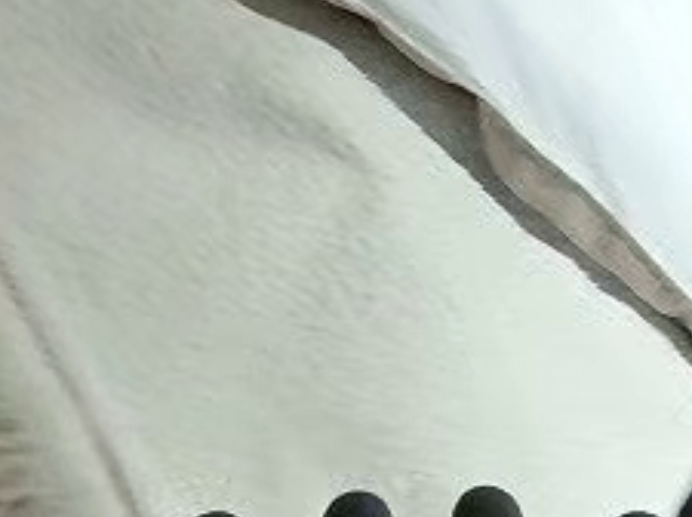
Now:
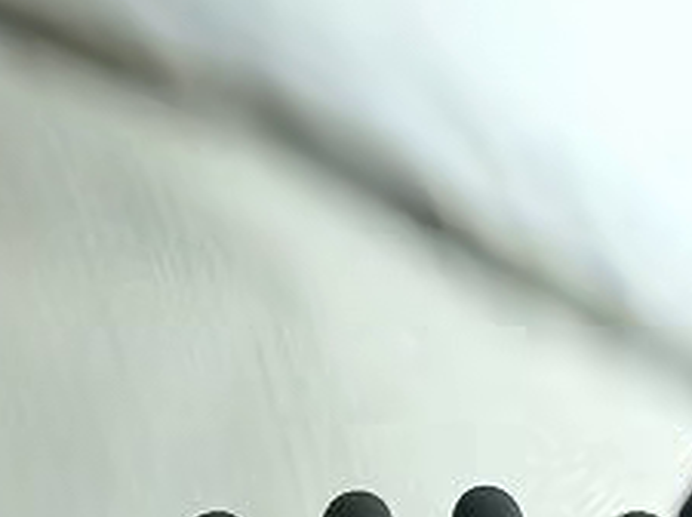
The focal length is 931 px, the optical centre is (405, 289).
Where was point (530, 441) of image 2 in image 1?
[538, 313]
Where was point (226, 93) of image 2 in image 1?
[336, 5]
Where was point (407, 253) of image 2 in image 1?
[458, 153]
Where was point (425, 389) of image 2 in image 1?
[463, 257]
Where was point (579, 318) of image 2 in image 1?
[584, 230]
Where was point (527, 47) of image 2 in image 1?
[566, 10]
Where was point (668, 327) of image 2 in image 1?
[653, 249]
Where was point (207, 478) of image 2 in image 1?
[288, 299]
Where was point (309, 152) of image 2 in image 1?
[392, 62]
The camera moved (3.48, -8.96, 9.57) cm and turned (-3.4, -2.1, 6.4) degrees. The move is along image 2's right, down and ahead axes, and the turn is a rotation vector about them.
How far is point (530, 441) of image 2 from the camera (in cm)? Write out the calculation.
In image 1: (538, 313)
Lens distortion: small
Corrected for the turn = (538, 313) rotated by (3.4, 2.1, -6.4) degrees = (572, 241)
Shift in y = 241 - 441 = -200 px
Pixels from centre = 241 - 289 = -48 px
Depth = (focal length · move down - pixels from centre · move ahead) / shift = (931 · (-8.96) - (-48) · 9.57) / (-200) = (-8341.76 - (-459.36)) / (-200) = -7882.4 / (-200) = 39.4 cm
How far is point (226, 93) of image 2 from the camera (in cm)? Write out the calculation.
In image 1: (336, 5)
Lens distortion: small
Corrected for the turn = (336, 5) rotated by (3.4, 2.1, -6.4) degrees = (334, -48)
Shift in y = -48 - 93 = -141 px
Pixels from centre = -48 - 289 = -337 px
Depth = (focal length · move down - pixels from centre · move ahead) / shift = (931 · (-8.96) - (-337) · 9.57) / (-141) = (-8341.76 - (-3225.09)) / (-141) = -5116.67 / (-141) = 36.3 cm
